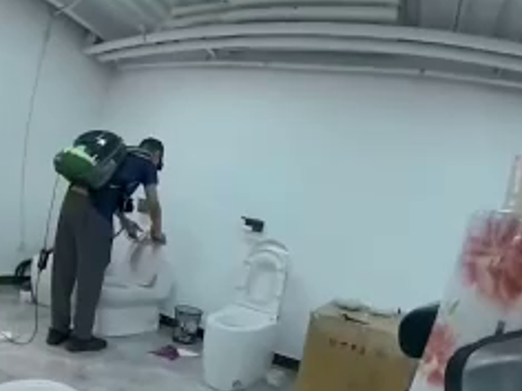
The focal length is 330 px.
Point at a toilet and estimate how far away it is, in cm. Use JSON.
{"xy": [242, 332], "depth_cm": 194.8}
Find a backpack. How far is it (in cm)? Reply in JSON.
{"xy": [89, 164], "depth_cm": 168.9}
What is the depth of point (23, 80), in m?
2.44
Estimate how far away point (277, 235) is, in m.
2.71
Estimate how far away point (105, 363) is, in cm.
188.9
